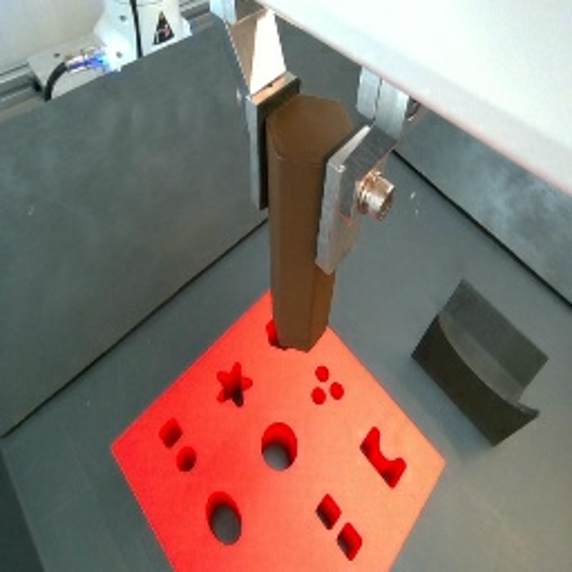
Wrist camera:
Prompt: Is the spot at pixel x=146, y=117 less than 200 mm out from the lens?
Response: nope

Prompt: Find the depth of the spot at pixel x=108, y=255. [mm] Just the number.
Response: 398

Prompt: Give a pixel on the peg, and its distance along the optical axis in mm.
Response: x=300, y=224, 141 mm

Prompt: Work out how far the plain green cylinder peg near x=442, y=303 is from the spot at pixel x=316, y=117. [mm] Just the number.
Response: can't see any plain green cylinder peg

